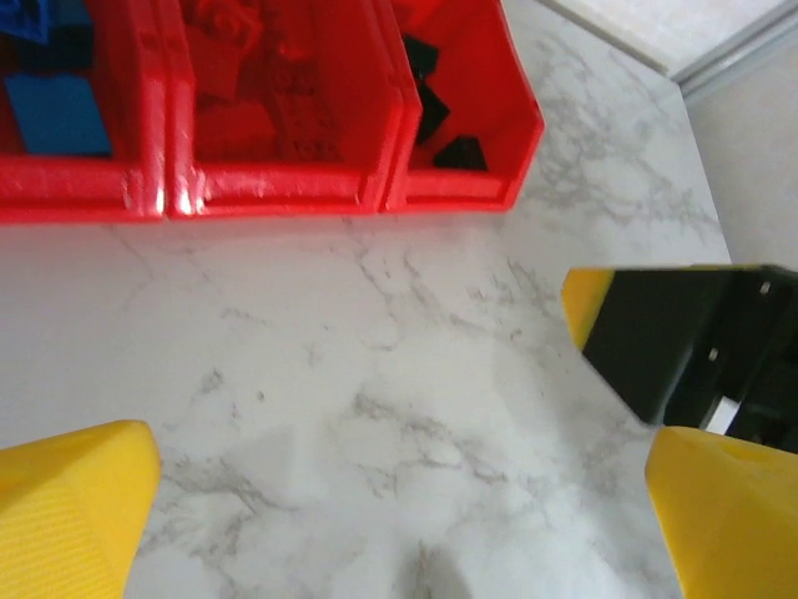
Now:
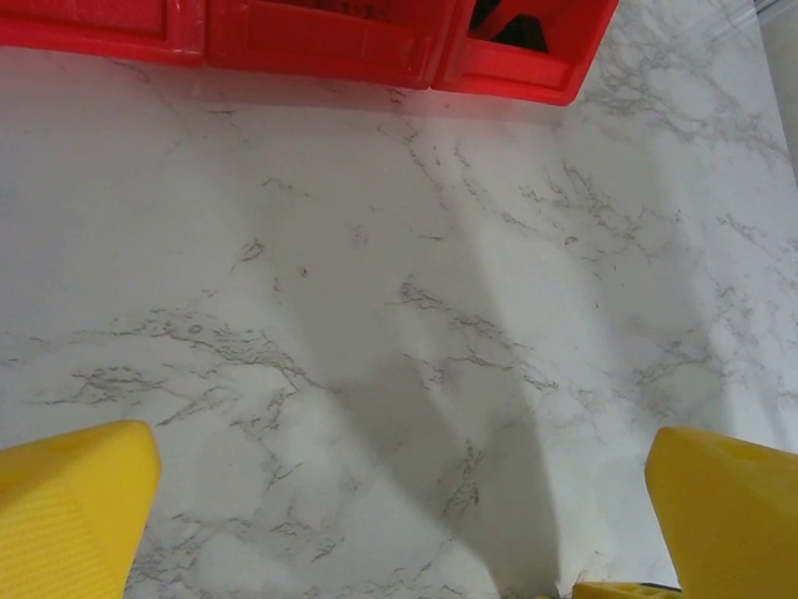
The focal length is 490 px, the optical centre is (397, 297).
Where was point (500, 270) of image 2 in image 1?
[449, 371]
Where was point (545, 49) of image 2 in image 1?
[484, 165]
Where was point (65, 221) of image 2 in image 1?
[32, 373]
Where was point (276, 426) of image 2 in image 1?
[234, 551]
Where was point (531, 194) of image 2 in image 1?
[477, 293]
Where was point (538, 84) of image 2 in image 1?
[477, 198]
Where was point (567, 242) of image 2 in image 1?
[513, 336]
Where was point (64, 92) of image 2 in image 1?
[34, 250]
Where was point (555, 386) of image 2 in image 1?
[504, 478]
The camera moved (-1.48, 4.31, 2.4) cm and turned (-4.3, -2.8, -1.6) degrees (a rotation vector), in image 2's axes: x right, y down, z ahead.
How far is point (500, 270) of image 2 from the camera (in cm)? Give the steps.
Same point in image 1: (449, 371)
Lens distortion: small
Without the rotation = (449, 371) rotated by (4.3, 2.8, 1.6) degrees = (471, 336)
Shift in y = 336 - 270 = 66 px
Pixels from centre = 336 - 297 = 39 px
Depth = (focal length × move down - pixels from centre × move ahead) / shift = (490 × 4.31 - 39 × 2.4) / 66 = (2111.9 - 93.6) / 66 = 2018.3 / 66 = 30.6 cm
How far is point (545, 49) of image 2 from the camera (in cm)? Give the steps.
Same point in image 1: (484, 165)
Lens distortion: small
Without the rotation = (484, 165) rotated by (4.3, 2.8, 1.6) degrees = (516, 126)
Shift in y = 126 - 49 = 77 px
Pixels from centre = 126 - 297 = -171 px
Depth = (focal length × move down - pixels from centre × move ahead) / shift = (490 × 4.31 - (-171) × 2.4) / 77 = (2111.9 - (-410.4)) / 77 = 2522.3 / 77 = 32.8 cm
